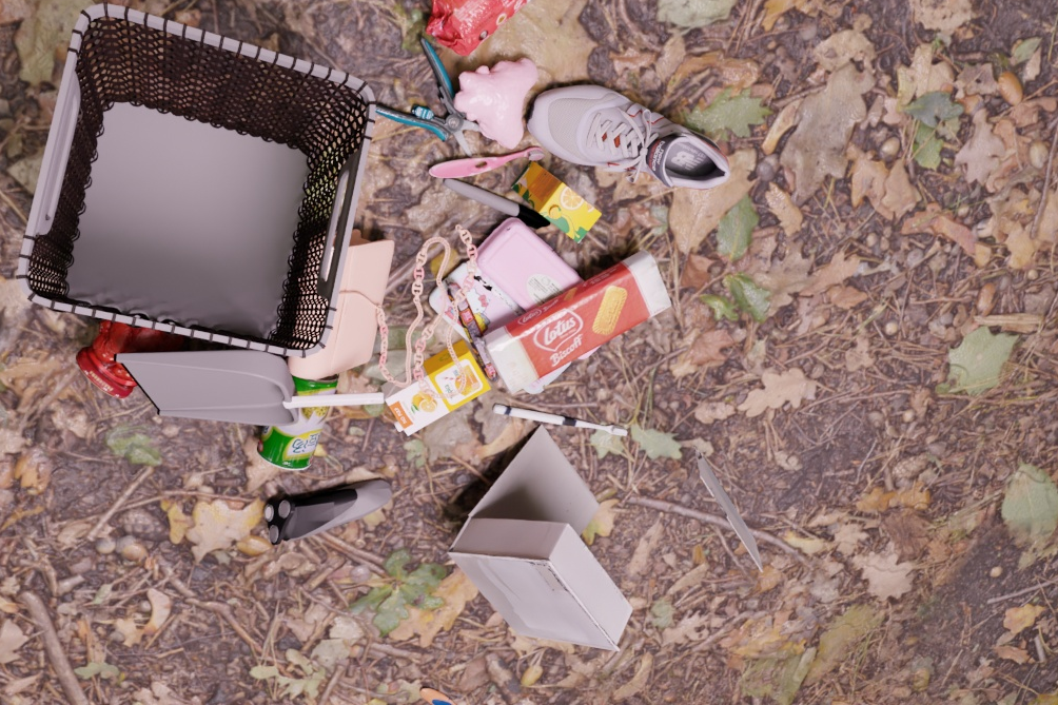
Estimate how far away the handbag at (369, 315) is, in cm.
103.9
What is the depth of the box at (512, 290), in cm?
116.0
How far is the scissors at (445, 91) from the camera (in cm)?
105.1
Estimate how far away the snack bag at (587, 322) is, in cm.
113.7
